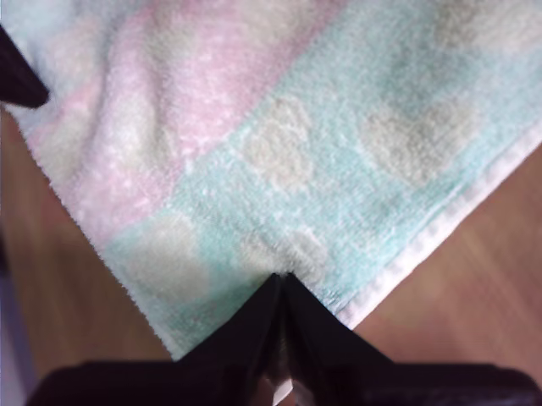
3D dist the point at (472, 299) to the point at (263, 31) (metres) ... 0.122
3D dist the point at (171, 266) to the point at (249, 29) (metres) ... 0.099
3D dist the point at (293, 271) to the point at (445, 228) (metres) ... 0.050
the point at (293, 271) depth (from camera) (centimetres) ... 12.9
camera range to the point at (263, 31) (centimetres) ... 15.3
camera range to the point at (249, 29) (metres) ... 0.155
